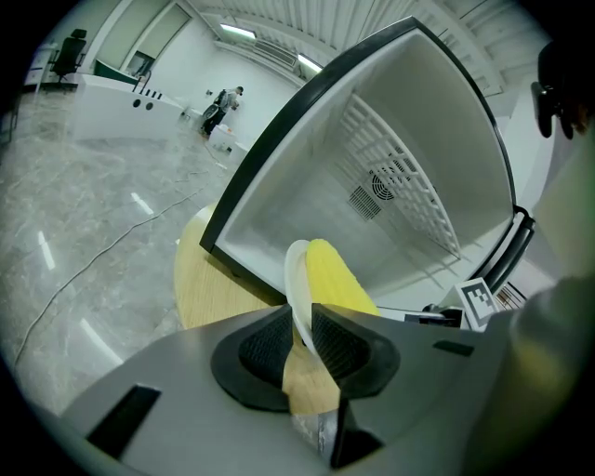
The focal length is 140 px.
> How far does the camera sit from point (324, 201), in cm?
Looks like 34.2 cm.
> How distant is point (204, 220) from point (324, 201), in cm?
About 27.6 cm.
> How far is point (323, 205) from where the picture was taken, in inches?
13.7 in from the camera.
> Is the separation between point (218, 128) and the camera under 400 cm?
Yes
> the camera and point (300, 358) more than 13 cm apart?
Yes
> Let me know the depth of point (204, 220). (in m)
0.245 m from the camera.
